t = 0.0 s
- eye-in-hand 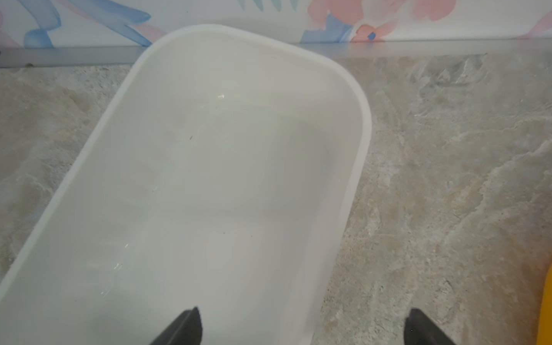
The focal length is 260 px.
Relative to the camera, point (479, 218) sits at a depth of 18.7 centimetres.
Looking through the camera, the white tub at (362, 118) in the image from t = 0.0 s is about 15.3 centimetres away.
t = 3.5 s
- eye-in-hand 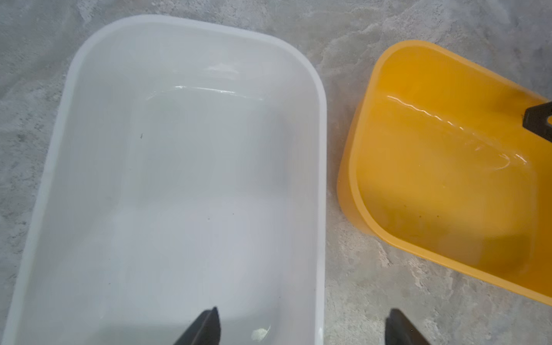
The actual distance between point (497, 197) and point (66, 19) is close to 44.5 centimetres.
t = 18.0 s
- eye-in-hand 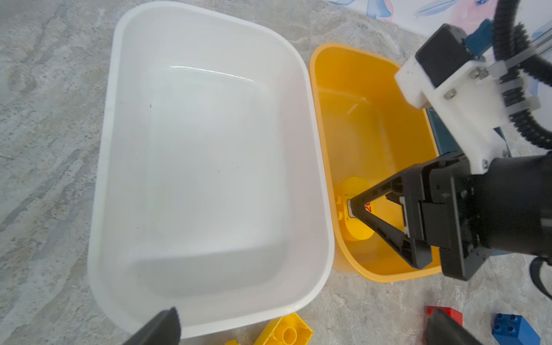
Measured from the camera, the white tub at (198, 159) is 26.2 centimetres away.
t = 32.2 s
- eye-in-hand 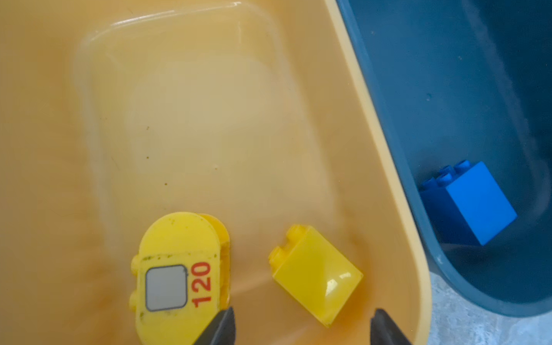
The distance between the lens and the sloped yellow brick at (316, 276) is 13.3 centimetres.
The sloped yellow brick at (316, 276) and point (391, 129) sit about 7.8 centimetres from each other.
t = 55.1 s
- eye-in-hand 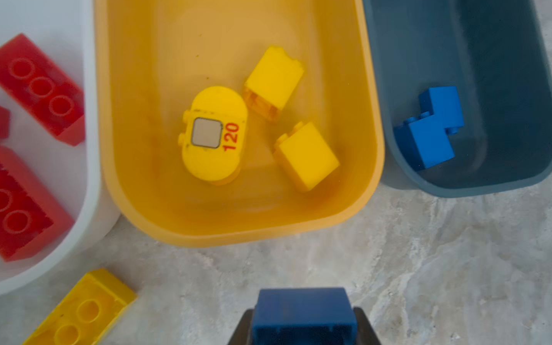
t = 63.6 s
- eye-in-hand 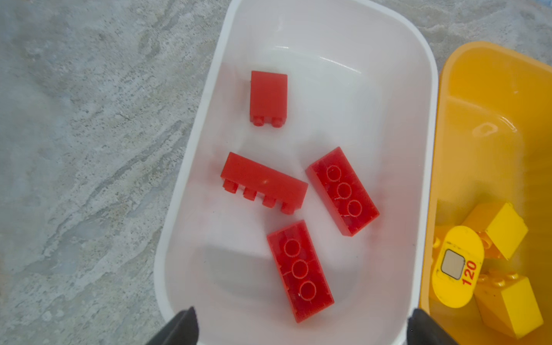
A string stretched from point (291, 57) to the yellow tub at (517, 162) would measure 26.4 centimetres.
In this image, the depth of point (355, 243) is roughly 22.5 centimetres.
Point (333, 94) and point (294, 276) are 15.8 centimetres apart.
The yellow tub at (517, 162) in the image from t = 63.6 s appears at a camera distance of 25.4 centimetres.
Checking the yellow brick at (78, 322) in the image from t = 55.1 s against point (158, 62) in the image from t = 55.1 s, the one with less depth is the yellow brick at (78, 322) in the image from t = 55.1 s.
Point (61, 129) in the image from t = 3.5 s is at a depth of 16.9 centimetres.
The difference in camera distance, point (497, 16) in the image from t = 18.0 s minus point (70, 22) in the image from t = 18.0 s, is -15.1 centimetres.
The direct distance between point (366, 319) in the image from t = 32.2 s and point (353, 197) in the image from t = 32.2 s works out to 6.1 centimetres.
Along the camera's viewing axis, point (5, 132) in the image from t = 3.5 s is 22.6 centimetres out.
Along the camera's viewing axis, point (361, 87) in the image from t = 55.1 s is 17.9 centimetres out.
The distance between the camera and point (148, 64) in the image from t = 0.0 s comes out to 19.0 centimetres.
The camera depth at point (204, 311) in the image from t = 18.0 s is 19.1 centimetres.
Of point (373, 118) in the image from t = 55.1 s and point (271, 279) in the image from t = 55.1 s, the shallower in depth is point (373, 118) in the image from t = 55.1 s.
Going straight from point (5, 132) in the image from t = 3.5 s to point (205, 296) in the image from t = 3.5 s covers 19.7 centimetres.
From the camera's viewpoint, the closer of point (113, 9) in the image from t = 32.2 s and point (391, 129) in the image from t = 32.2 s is point (391, 129) in the image from t = 32.2 s.
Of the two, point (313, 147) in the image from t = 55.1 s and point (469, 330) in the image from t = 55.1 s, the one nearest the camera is point (313, 147) in the image from t = 55.1 s.
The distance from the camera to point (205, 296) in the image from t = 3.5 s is 21.0 centimetres.
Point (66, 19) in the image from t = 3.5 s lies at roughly 25.0 centimetres from the camera.
